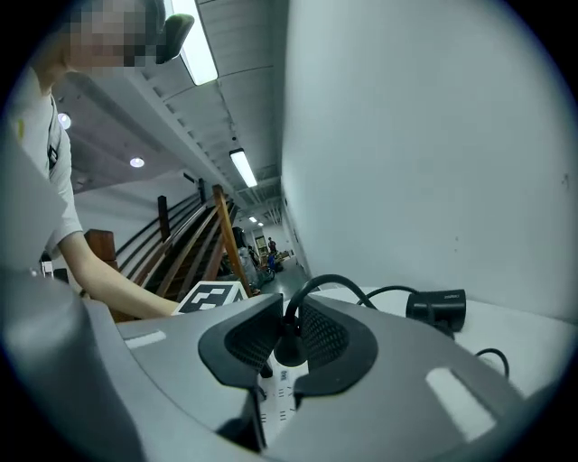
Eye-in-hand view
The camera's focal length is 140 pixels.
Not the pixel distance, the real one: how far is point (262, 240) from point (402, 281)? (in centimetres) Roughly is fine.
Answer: 488 centimetres.
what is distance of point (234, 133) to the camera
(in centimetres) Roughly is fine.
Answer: 162 centimetres.
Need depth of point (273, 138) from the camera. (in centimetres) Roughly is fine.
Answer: 202 centimetres.
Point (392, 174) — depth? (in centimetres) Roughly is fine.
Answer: 33 centimetres.
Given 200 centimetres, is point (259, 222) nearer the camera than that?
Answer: No.
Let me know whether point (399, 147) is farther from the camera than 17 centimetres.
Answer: Yes.
